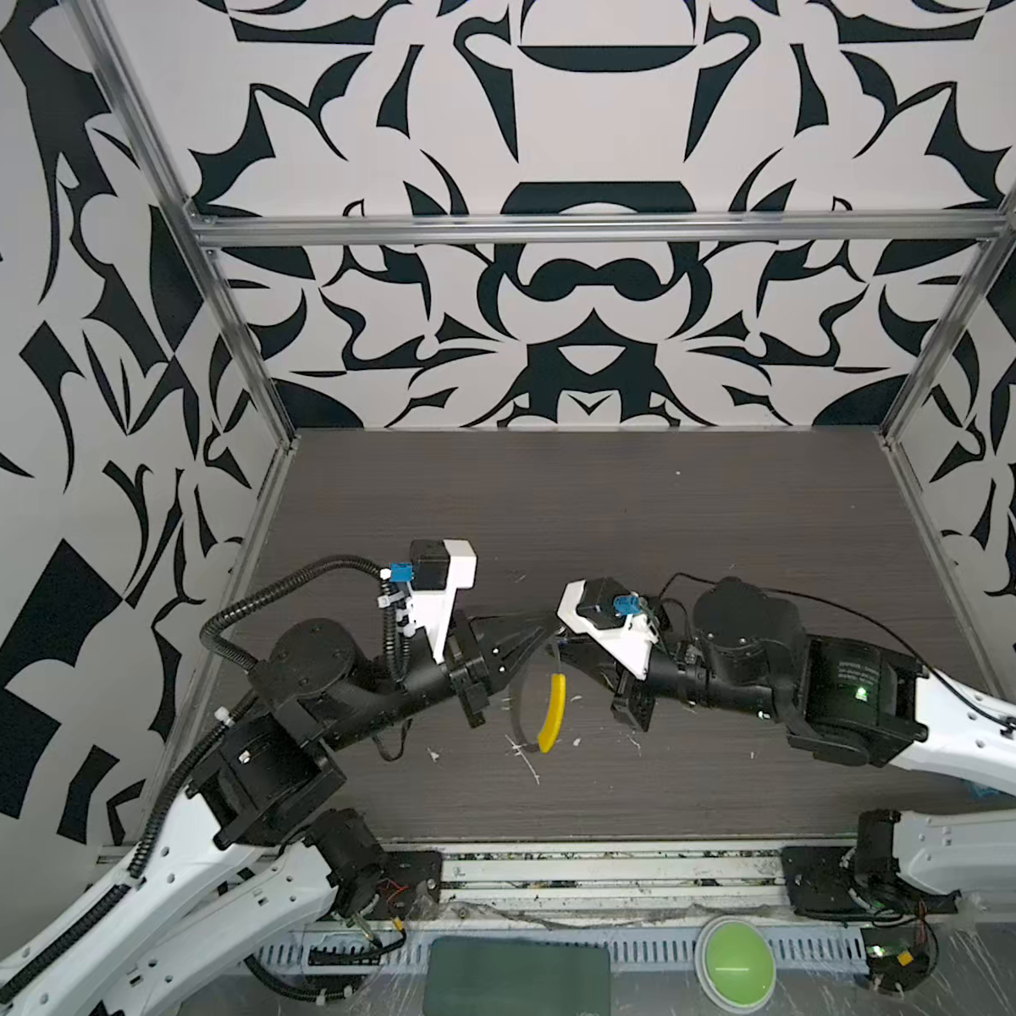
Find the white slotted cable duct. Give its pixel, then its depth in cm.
(289, 950), 71.6 cm
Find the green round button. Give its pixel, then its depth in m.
(734, 962), 0.696 m
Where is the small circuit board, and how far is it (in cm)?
(898, 958), 71.3 cm
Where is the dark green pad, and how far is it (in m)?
(510, 976), 0.697 m
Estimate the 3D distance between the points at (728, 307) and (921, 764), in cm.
81.5
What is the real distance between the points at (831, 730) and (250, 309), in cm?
105.0
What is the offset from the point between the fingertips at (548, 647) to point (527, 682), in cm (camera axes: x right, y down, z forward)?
-2.0, 3.6, 1.2
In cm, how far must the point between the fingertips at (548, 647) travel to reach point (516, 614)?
7.2
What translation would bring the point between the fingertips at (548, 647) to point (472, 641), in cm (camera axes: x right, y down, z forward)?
-5.8, -2.4, -8.4
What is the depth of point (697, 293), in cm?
106.1
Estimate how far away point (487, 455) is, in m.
1.243
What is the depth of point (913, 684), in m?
0.455
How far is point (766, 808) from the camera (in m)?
0.813
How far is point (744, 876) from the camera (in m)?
0.769
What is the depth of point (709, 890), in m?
0.757
